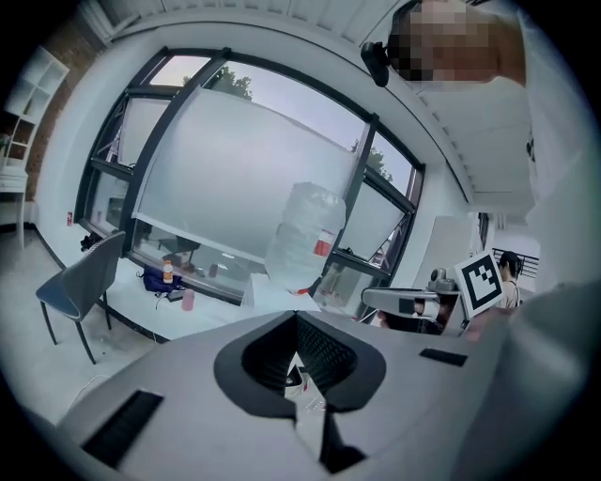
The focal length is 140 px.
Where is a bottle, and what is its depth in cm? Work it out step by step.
Position in the image: (305, 235)
Endpoints: (285, 289), (325, 188)
Size in pixels = √((325 - 285)² + (289 - 188)²) = 109 px
True size ≈ 42.7 cm
Distance = focal length · true size / size in pixels = 140 · 42.7 / 109 = 54.8 cm
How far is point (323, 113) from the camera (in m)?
1.06
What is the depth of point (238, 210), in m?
1.02
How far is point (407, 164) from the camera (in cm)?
144.3
